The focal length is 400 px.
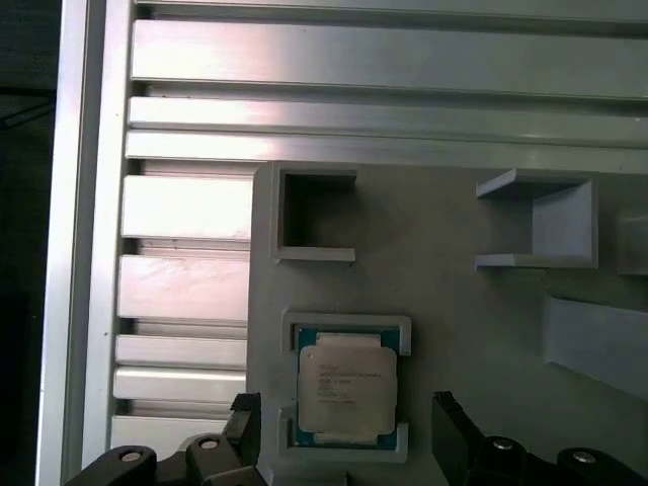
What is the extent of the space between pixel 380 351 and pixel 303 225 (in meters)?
0.068

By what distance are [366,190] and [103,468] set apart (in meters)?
0.147

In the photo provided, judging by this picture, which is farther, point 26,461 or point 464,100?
point 26,461

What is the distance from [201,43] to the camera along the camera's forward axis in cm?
20.3

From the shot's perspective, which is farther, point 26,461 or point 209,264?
point 26,461

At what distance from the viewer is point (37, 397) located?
3.368 feet

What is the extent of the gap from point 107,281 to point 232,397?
0.085m

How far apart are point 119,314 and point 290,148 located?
0.119m

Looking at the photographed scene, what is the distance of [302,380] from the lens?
0.579ft

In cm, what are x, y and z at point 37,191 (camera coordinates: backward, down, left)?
(-106.0, -14.8, 75.8)

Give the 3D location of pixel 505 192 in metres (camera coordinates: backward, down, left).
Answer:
(-0.178, -0.024, -0.082)

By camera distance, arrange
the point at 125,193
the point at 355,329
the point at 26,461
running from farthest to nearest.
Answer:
the point at 26,461 → the point at 125,193 → the point at 355,329

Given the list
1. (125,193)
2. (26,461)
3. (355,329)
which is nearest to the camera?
(355,329)

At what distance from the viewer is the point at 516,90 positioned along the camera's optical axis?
0.662ft

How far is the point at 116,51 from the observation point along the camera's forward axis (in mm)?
202

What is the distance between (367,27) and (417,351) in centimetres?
16.4

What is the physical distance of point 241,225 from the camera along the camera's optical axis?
0.200 meters

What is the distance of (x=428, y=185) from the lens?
19.4cm

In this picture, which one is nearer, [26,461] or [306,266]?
[306,266]

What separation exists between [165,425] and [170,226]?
0.324 feet

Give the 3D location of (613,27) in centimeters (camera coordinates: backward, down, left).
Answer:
(-20.4, -11.2, -14.9)

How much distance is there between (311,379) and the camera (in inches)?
6.91

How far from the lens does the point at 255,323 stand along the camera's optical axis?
19.1cm
